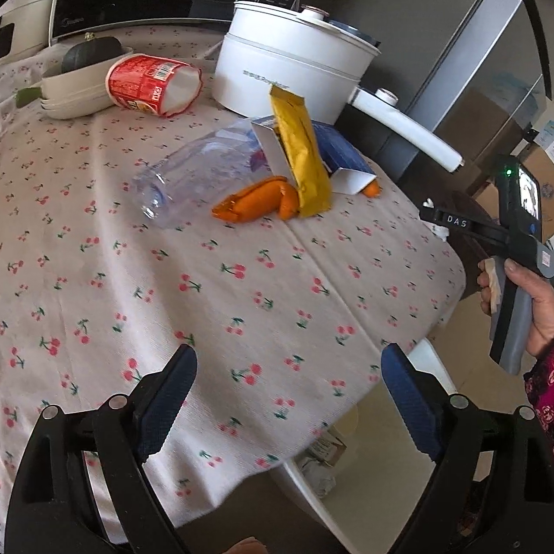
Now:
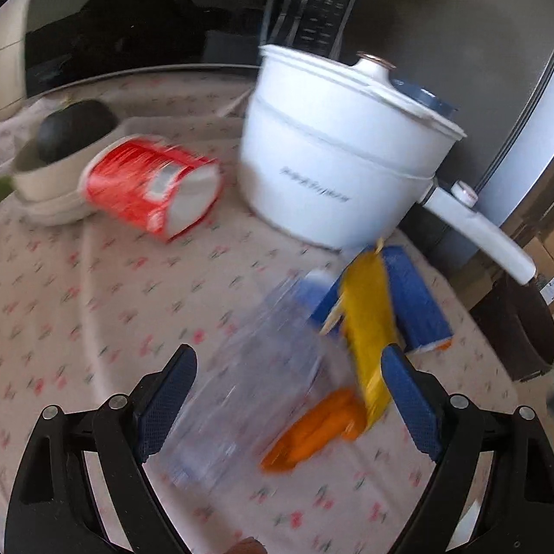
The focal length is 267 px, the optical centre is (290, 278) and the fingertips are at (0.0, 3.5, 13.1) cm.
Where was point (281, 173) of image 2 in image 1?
[242, 74]
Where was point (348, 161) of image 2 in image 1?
[288, 61]
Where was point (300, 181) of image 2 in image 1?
[254, 77]
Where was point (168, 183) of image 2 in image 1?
[167, 71]
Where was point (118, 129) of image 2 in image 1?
[127, 54]
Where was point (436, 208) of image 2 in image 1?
[362, 104]
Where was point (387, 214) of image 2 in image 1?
[323, 102]
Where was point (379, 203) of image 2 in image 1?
[314, 93]
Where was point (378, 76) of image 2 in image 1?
[316, 19]
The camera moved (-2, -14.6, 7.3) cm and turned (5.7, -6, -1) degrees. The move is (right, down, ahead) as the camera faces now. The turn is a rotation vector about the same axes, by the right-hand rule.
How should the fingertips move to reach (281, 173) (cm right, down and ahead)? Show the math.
Match in image 1: (242, 74)
Lens distortion: too large to triangulate
Estimated depth ~ 22.9 cm
Right of the camera ~ -0.8 cm
Down from the camera ~ -9.5 cm
From the fingertips = (right, down, depth) - fingertips = (-0.8, -9.5, 22.9) - (0.0, 3.5, 13.1) = (-0.8, -13.0, 9.8) cm
Between the fingers? no
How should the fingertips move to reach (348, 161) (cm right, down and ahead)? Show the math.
Match in image 1: (288, 61)
Lens distortion: too large to triangulate
Estimated depth ~ 19.9 cm
Right of the camera ~ 4.8 cm
Down from the camera ~ -9.6 cm
From the fingertips = (right, down, depth) - fingertips = (4.8, -9.6, 19.9) - (0.0, 3.5, 13.1) = (4.8, -13.1, 6.8) cm
Between the fingers? no
